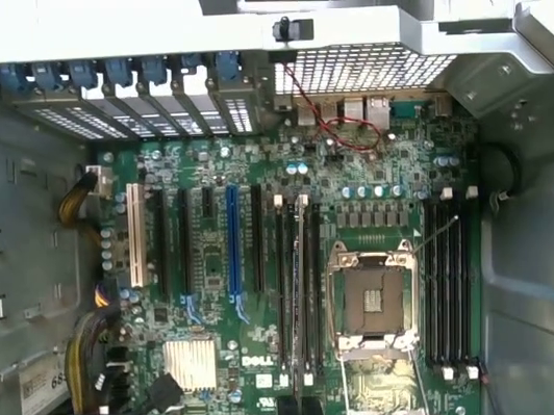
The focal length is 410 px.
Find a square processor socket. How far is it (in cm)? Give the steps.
Position in the image: (374, 290)
Edge pixels: (373, 268), (373, 335)
Span in the image = 335 - 268 = 67 px
Real span ≈ 5.7 cm
Depth = focal length × real span / span in the image = 410 × 5.7 / 67 = 34.9 cm
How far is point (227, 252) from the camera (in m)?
0.352
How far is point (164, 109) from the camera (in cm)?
27.0
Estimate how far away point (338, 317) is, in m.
0.351
